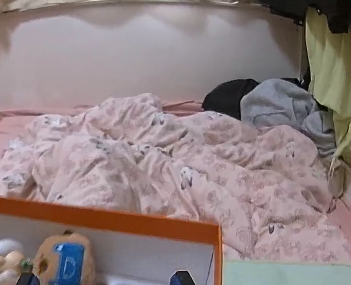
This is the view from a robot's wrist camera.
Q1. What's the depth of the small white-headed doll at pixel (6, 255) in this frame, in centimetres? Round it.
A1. approx. 20cm

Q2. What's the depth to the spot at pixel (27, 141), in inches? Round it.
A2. approx. 38in

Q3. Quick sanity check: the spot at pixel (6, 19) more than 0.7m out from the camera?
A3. yep

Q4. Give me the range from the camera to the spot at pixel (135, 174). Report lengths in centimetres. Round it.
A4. approx. 69cm

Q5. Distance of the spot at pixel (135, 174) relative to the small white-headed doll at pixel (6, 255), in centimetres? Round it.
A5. approx. 50cm

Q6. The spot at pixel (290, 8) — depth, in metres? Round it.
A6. approx. 1.03m

